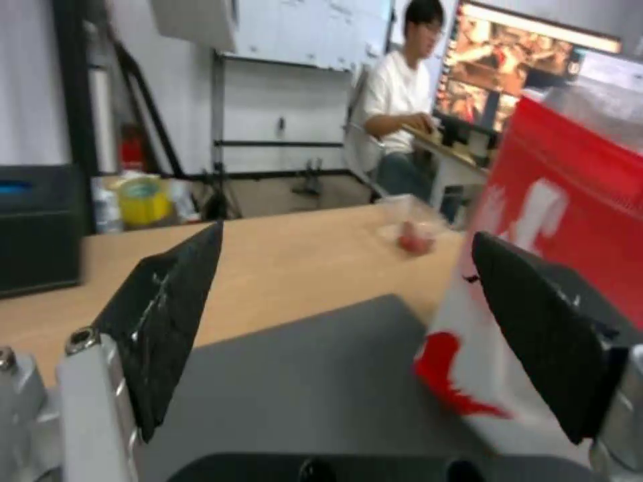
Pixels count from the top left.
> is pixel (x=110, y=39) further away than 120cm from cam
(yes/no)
Yes.
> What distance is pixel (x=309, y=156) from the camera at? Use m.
3.363
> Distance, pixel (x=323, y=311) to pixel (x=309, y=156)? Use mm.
2956
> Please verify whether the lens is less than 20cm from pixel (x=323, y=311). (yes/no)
No.
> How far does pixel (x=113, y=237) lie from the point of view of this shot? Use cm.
55.6
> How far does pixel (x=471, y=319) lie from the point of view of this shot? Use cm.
35.2
